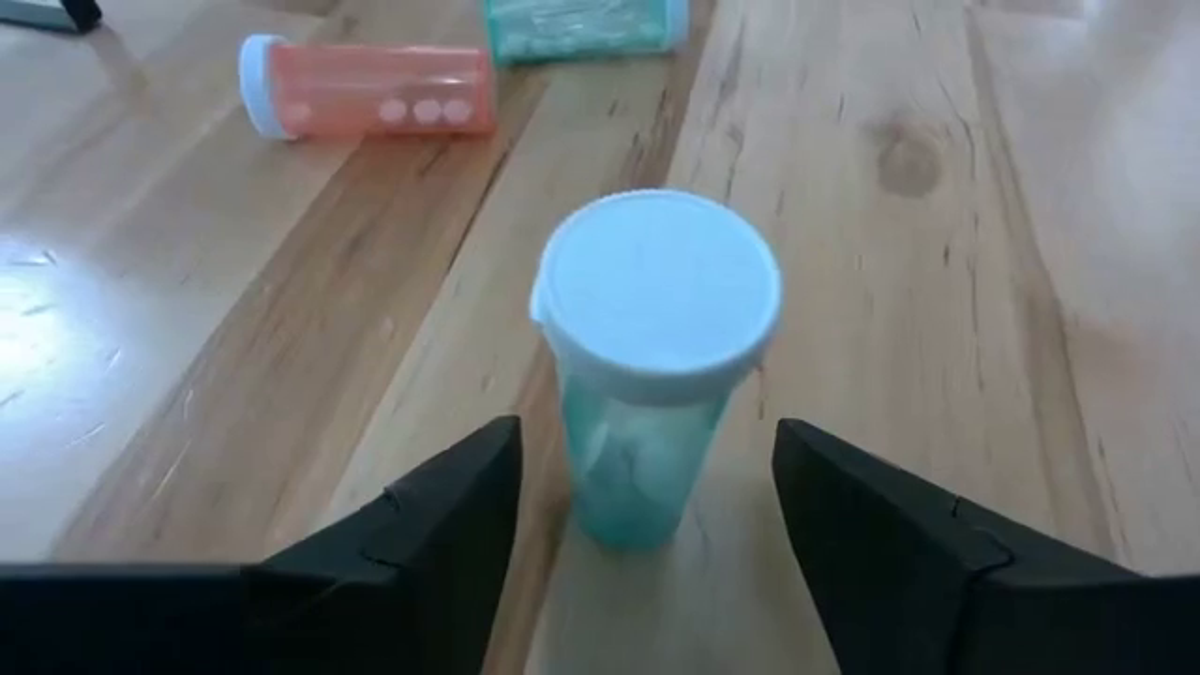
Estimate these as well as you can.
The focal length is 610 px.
The side of the image the white cap at (657, 299) must move toward to reach the pink bottle is the left.
Compared with the white cap at (657, 299), the pink bottle is, in distance from the camera, farther.
The answer for where the white cap at (657, 299) is vertically in the image relative to the pink bottle is down.
